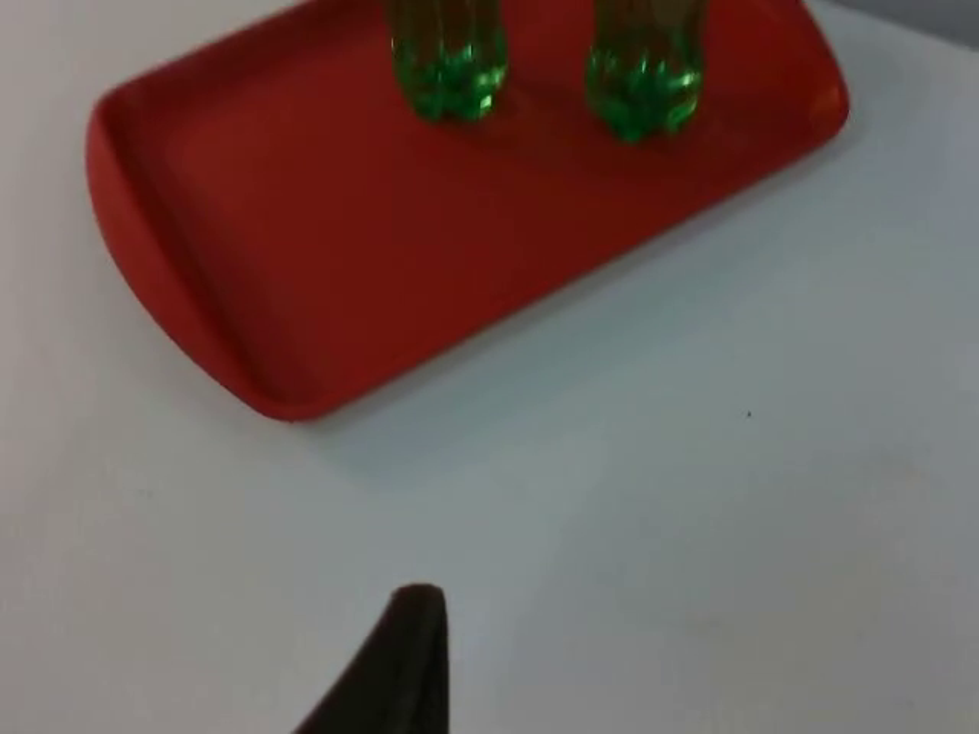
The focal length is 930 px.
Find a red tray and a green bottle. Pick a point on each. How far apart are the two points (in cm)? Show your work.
Red tray: at (314, 237), depth ≈ 49.2 cm
Green bottle: at (644, 77), depth ≈ 47.2 cm
Offset in the image plane ≈ 18.7 cm
Depth offset = 49.2 − 47.2 = 2.0 cm
Straight-line distance = √(offset in the image plane² + depth offset²) = √(18.7² + 2.0²) = 18.8 cm
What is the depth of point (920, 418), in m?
0.413
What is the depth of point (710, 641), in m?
0.368
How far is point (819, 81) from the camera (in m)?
0.492
